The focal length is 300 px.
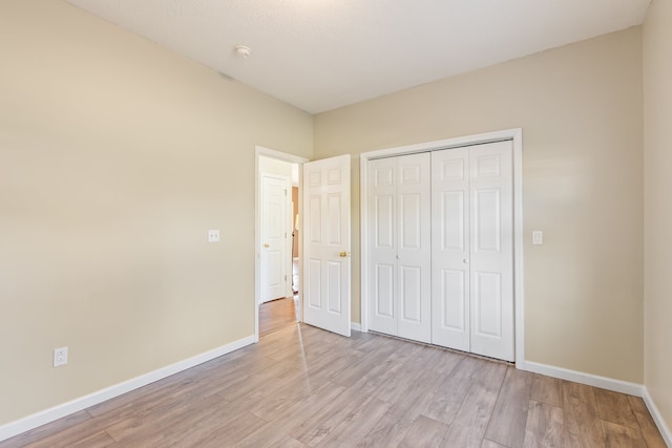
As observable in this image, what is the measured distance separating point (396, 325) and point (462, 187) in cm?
169

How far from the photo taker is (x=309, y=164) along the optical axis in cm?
384

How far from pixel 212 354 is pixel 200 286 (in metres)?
0.68

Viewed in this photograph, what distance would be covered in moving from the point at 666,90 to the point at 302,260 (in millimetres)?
3479

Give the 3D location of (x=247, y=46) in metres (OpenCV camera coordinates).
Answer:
(-0.74, -1.49, 2.51)

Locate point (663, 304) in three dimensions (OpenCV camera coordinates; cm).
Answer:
(201, 50, 184)

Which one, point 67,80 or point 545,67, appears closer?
point 67,80

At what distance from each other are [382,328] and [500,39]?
9.96 ft

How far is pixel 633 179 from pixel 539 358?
160cm

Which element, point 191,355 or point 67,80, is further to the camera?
point 191,355

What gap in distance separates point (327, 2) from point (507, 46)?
158cm

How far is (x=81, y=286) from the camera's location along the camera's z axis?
2.09m

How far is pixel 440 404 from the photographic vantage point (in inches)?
85.0

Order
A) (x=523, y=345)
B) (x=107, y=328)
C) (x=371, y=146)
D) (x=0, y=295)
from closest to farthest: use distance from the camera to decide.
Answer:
1. (x=0, y=295)
2. (x=107, y=328)
3. (x=523, y=345)
4. (x=371, y=146)

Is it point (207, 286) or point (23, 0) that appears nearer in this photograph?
point (23, 0)

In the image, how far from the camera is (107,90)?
222cm

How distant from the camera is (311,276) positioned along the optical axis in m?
3.84

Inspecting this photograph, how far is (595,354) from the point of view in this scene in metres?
2.37

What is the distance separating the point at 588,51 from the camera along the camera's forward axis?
240cm

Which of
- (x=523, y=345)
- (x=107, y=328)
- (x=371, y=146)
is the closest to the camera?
(x=107, y=328)

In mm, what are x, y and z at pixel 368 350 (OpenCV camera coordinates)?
(330, 1309, 3088)

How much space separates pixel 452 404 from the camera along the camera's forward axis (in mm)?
2156

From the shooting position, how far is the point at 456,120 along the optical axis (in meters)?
2.99
